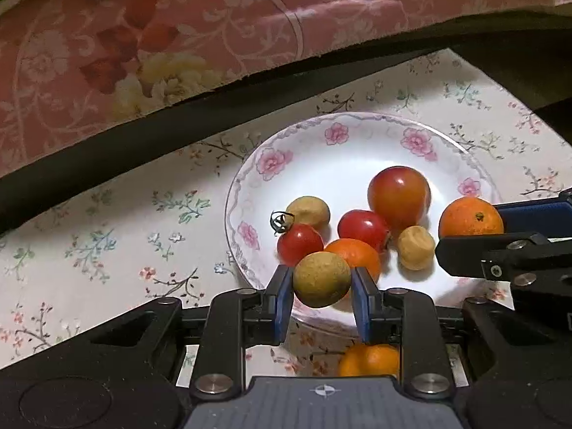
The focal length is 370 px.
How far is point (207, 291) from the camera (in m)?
0.222
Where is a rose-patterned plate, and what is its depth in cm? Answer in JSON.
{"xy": [329, 156], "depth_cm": 28.8}
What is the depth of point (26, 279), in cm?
21.1
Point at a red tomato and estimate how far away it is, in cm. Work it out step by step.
Location: (367, 227)
Endpoints: (340, 218), (389, 236)
Size in the image = sqrt((389 - 340)**2 + (236 - 218)**2) = 52 px
Real size ~ 3.2 cm
Distance = focal length * real size / size in the image = 370 * 3.2 / 52 = 22.8 cm
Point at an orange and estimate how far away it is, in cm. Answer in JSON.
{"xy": [468, 215], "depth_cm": 15.5}
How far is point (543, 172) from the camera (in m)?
0.293
